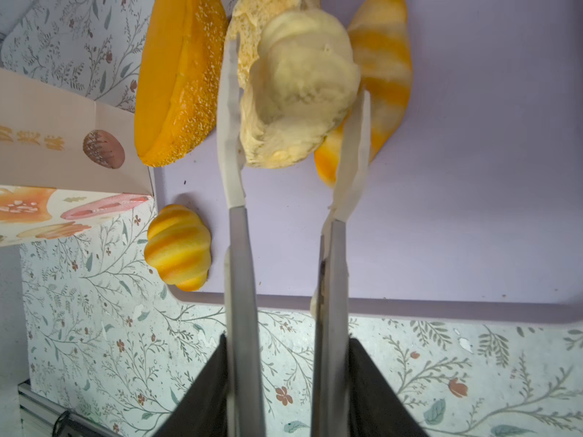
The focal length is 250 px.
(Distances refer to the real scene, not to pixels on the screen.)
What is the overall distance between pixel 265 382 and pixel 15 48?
29.89 inches

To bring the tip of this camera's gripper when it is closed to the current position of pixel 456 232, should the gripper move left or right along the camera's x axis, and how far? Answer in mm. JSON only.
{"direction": "right", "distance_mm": 118}

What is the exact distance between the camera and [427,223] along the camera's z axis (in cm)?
18.0

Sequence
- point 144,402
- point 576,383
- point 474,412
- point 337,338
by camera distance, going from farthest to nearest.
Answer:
point 144,402
point 474,412
point 576,383
point 337,338

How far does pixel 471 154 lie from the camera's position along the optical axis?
16.7 centimetres

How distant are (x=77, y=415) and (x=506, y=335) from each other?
64.4cm

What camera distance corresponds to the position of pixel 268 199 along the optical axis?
0.784ft

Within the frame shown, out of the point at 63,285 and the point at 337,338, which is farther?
the point at 63,285

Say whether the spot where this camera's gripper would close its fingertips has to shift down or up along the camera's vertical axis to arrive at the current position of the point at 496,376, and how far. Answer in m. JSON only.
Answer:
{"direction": "down", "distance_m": 0.053}

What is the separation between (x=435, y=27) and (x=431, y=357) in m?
0.23

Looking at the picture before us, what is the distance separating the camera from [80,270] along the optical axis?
41.5 cm

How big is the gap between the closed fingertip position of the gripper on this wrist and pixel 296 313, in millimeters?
146

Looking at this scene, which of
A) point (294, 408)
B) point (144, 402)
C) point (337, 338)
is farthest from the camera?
point (144, 402)

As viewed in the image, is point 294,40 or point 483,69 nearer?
point 294,40

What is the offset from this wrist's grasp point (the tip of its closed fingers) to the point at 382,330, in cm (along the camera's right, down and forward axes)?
(7.5, 3.7, 10.7)

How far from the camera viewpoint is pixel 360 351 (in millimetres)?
84

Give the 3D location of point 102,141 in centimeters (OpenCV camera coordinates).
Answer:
(-21.7, -8.4, 27.9)

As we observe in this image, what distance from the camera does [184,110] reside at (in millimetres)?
206

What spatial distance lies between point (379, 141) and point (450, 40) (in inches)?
3.24

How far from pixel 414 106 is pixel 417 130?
0.02 meters

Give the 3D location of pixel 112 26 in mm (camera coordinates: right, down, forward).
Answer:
(-257, -258, 343)

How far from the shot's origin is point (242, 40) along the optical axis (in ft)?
0.61

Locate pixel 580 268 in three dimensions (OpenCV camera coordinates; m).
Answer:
(0.173, 0.028, 0.147)

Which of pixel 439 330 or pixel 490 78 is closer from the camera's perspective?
pixel 490 78

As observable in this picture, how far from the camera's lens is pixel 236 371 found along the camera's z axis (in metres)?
0.08

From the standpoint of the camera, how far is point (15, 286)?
1.847 ft

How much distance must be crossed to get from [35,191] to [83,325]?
11.62 inches
